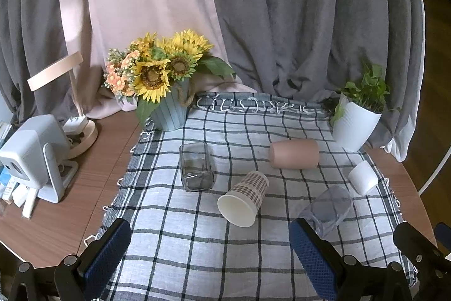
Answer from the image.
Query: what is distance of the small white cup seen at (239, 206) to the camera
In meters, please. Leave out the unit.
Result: 0.308
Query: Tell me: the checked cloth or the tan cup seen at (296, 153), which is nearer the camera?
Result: checked cloth
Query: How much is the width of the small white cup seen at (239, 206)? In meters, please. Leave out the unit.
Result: 0.058
